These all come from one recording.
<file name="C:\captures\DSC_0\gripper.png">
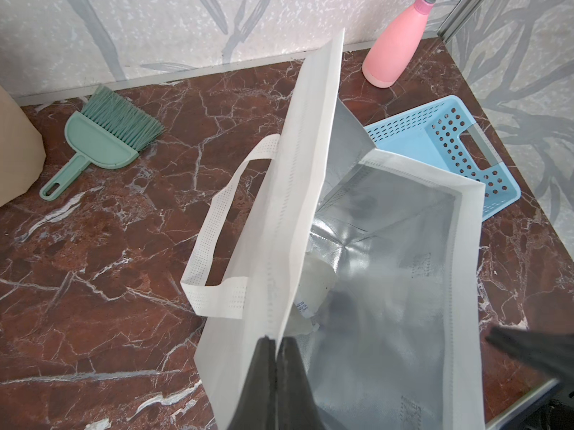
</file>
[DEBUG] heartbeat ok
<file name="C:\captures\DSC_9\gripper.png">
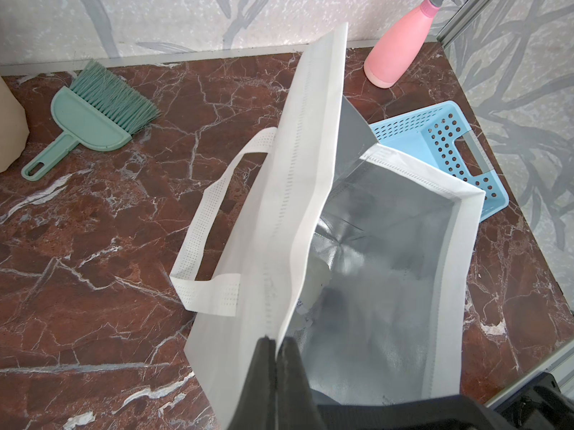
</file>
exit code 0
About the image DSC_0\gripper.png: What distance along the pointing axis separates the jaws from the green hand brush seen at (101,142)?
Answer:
Around 33.8 centimetres.
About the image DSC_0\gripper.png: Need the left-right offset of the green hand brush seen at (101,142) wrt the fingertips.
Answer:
Left by 28.6 centimetres.
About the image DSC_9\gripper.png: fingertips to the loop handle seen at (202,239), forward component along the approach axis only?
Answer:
Around 25.4 centimetres.
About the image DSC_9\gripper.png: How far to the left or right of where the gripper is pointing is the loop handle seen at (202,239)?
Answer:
Left by 11.6 centimetres.
